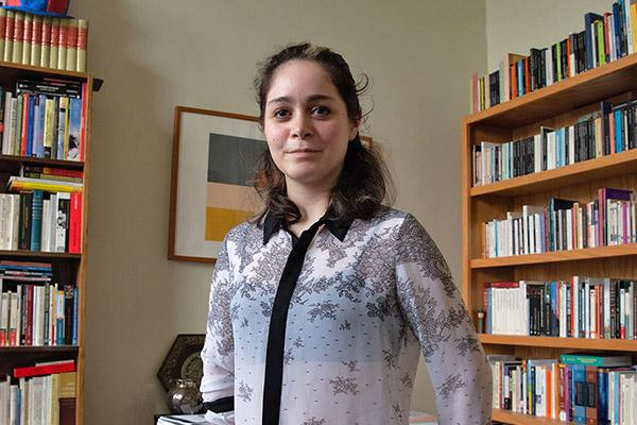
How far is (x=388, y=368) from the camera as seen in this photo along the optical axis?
1.10 metres

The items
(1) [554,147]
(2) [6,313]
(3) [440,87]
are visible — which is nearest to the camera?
(2) [6,313]

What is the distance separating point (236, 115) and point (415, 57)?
104 centimetres

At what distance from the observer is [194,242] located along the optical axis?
3195mm

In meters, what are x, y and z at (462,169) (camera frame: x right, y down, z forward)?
(0.68, -0.20, 3.61)

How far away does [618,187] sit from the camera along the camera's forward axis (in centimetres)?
300

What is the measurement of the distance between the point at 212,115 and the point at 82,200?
30.6 inches

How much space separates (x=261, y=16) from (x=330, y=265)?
8.39ft

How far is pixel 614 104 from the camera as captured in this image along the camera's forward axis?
9.60 ft

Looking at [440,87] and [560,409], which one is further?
[440,87]

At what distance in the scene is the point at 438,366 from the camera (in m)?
1.09

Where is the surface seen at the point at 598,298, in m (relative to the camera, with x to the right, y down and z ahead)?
(1.03, 0.31, 2.82)

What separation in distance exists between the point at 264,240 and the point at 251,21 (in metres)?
2.40

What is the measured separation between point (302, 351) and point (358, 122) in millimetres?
415

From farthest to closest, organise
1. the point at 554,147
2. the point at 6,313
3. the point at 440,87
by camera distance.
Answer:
the point at 440,87 > the point at 554,147 > the point at 6,313

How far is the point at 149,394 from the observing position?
3.06m

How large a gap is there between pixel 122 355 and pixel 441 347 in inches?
86.6

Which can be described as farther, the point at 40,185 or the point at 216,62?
the point at 216,62

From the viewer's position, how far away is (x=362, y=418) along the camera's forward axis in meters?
1.08

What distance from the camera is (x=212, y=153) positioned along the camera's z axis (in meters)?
3.28

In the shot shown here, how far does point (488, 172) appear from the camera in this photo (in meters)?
3.46

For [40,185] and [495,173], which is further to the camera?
[495,173]

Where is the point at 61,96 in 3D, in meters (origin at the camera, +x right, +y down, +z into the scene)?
(-0.94, -0.42, 2.79)
